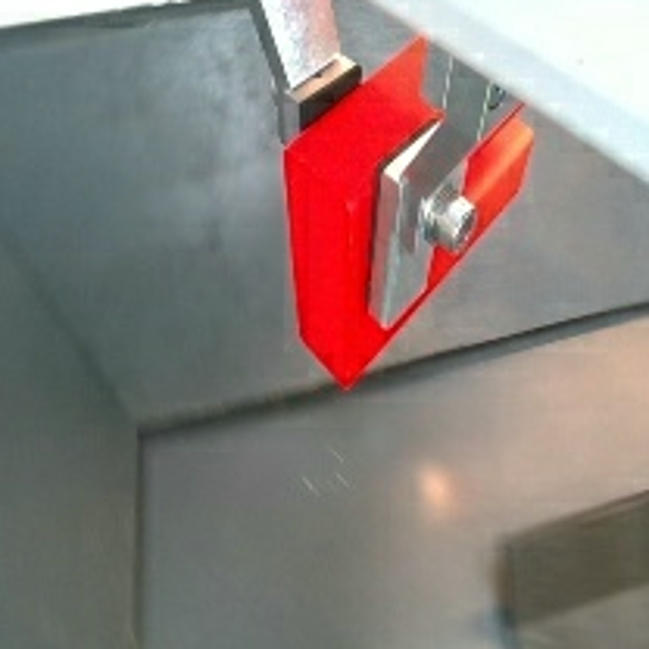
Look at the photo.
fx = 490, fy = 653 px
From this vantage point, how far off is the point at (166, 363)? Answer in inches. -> The depth is 13.0 inches.
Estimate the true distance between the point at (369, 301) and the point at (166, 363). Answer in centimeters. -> About 22.2 centimeters apart.
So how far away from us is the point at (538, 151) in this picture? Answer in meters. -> About 0.368 meters from the camera.
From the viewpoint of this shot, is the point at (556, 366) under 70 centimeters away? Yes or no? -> yes
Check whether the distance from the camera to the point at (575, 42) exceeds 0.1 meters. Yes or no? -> no
